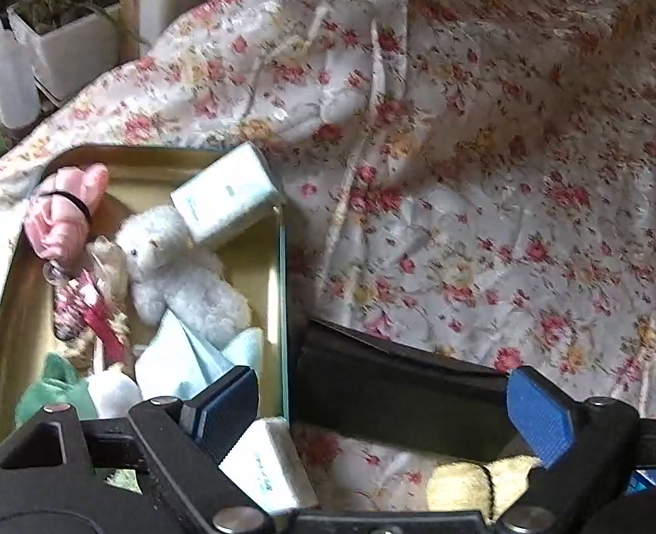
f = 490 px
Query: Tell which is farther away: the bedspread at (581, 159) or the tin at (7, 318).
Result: the bedspread
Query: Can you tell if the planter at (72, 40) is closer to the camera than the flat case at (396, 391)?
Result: no
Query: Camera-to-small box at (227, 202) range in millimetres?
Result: 343 mm
